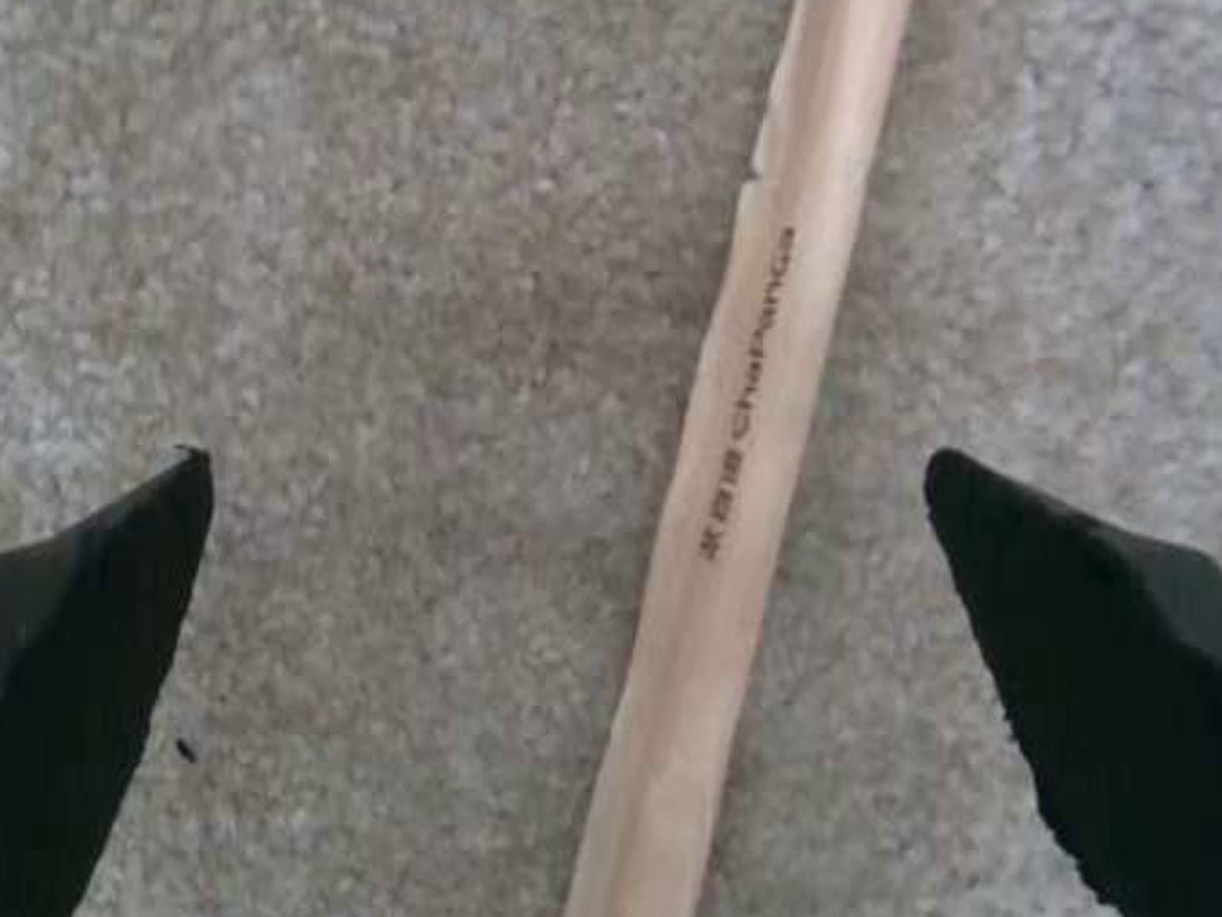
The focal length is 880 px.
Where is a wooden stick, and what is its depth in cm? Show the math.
Location: (720, 451)
Opposite edges: (682, 432), (802, 461)
Span in pixels = sqrt((802 - 682)^2 + (461 - 432)^2) = 123 px
True span ≈ 1.8 cm
Distance = focal length * true span / span in pixels = 880 * 1.8 / 123 = 12.9 cm
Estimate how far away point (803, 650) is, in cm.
14.1
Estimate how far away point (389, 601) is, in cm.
14.0
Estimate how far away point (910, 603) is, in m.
0.14
